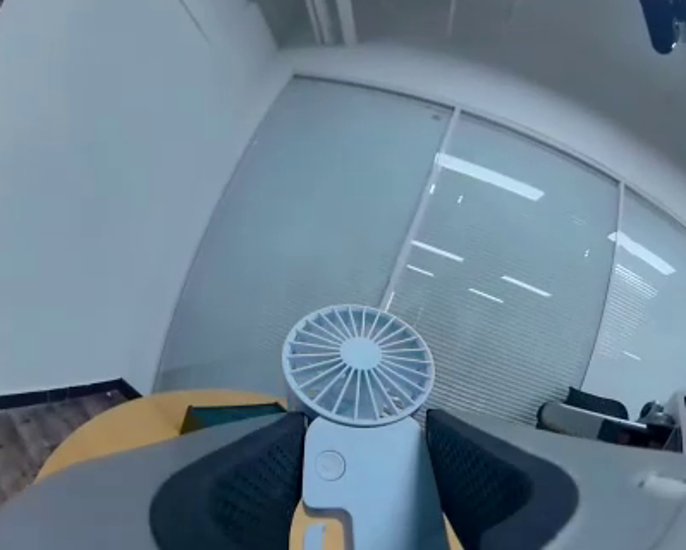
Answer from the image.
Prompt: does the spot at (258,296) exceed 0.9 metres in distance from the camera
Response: Yes

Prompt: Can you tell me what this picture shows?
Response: A gripper with two dark, textured fingers holds a pale handheld fan upright in a room with large glass panels, with a yellow surface and a dark green object below.

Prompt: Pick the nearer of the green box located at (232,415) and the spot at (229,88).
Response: The green box located at (232,415)

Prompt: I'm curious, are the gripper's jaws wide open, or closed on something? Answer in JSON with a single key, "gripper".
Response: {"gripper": "closed on something"}

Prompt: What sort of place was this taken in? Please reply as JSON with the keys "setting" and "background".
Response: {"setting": "indoor room, like an office", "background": "large glass panels and a plain pale wall"}

